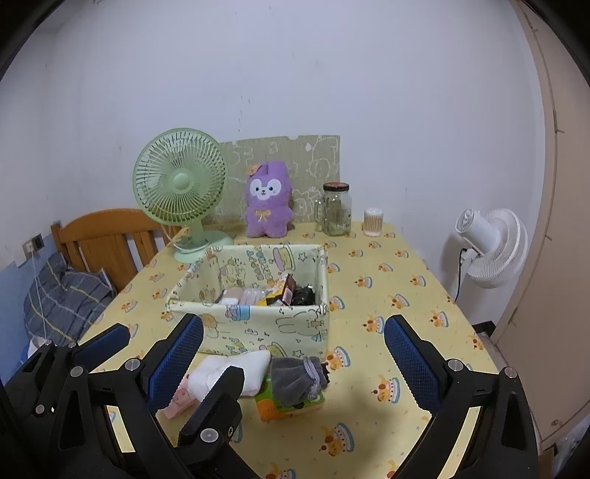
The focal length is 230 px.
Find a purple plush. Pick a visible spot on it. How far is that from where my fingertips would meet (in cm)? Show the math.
Where the fingertips would meet: at (295, 314), depth ≈ 12.9 cm
Purple plush: at (269, 213), depth ≈ 61.2 cm
Ahead = object depth - fingertip depth = 61.2 - 12.9 = 48.3 cm
Right of the fingertips ≈ -6.6 cm
Down from the fingertips ≈ -14.1 cm
Distance = √(ahead² + right² + down²) = √(48.3² + (-6.6)² + (-14.1)²) = 50.7 cm
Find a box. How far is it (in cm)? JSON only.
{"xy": [295, 331], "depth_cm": 24.3}
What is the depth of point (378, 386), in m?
0.227
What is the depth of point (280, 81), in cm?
53.4
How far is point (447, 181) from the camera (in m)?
0.641
